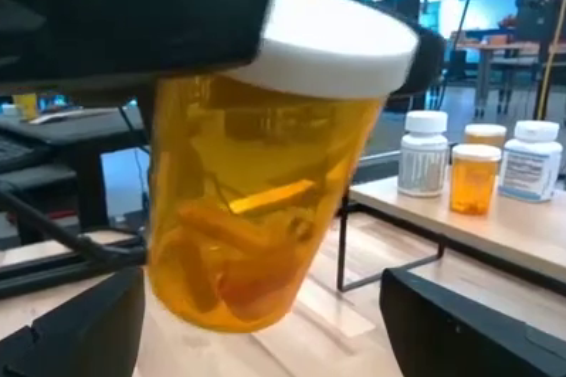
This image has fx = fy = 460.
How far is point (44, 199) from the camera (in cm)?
101.8
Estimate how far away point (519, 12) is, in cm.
299.0
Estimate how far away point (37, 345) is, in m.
0.067
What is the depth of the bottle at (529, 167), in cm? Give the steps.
True size: about 8.6 cm
Edge pixels: (524, 200), (538, 121)
Size in pixels = sqrt((538 - 524)^2 + (200 - 121)^2) = 80 px
Distance = focal length * true size / size in pixels = 460 * 8.6 / 80 = 49.5 cm
